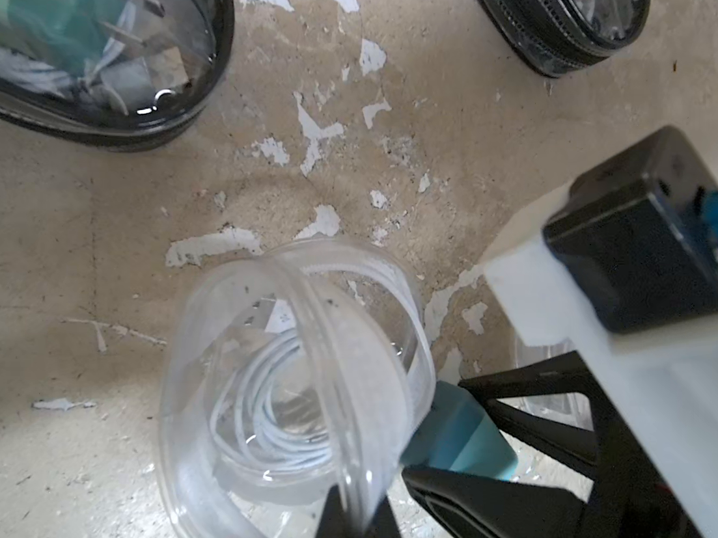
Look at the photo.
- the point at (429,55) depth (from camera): 21.2 cm
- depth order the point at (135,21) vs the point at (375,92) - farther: The point at (375,92)
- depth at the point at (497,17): 22.4 cm
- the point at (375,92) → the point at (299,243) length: 7.6 cm
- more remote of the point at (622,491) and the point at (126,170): The point at (126,170)
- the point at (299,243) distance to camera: 18.0 cm
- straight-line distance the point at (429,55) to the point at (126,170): 14.5 cm
